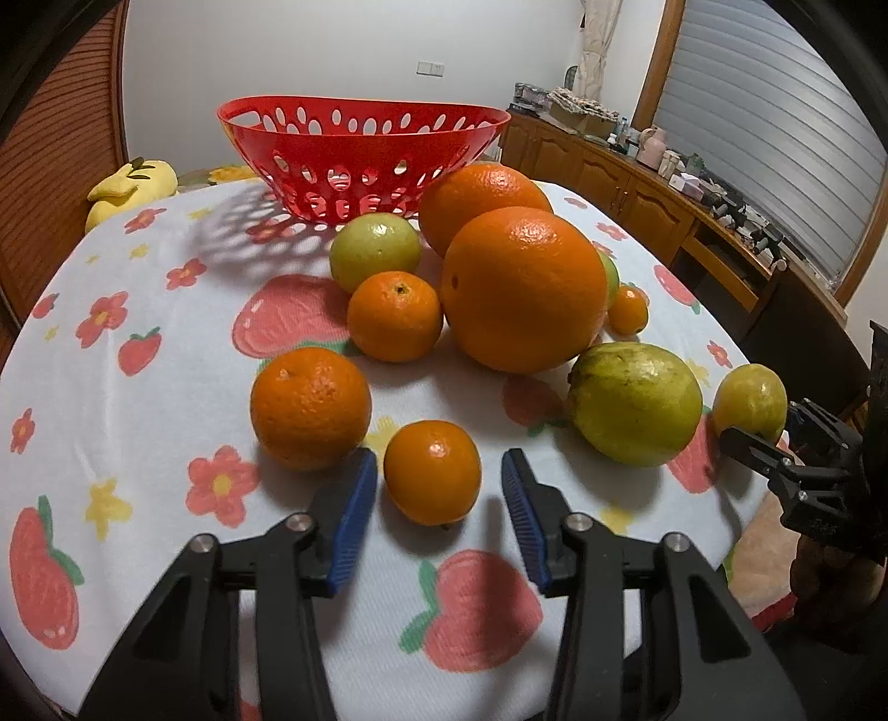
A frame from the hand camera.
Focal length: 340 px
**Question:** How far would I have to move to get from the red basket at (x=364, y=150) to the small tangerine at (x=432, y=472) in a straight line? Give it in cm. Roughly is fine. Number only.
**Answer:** 18

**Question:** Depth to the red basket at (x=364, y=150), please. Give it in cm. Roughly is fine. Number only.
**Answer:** 17

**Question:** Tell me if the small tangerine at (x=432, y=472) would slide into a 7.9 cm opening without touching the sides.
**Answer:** Yes

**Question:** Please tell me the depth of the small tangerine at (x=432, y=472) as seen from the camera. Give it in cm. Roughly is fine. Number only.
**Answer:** 10

